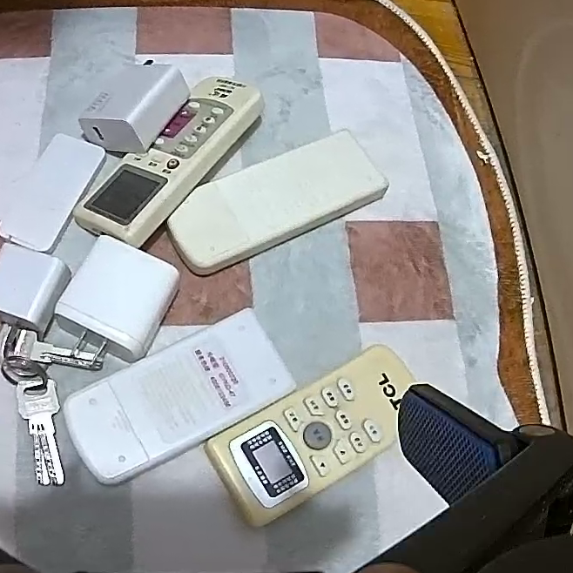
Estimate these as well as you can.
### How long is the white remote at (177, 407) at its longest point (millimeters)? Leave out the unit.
120

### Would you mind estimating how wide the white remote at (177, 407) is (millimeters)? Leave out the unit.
55

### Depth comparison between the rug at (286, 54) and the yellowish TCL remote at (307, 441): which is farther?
rug

